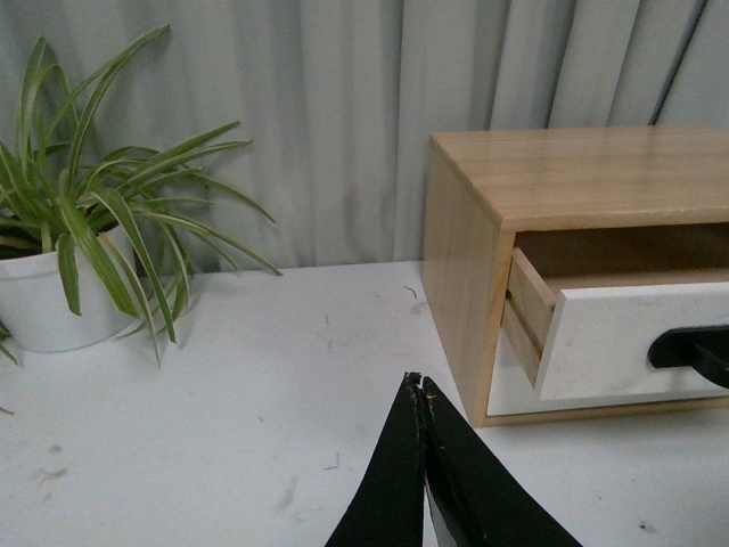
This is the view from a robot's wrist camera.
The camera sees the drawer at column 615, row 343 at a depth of 26 cm.
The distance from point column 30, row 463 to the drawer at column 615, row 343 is 47 cm.
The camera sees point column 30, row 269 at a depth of 45 cm.
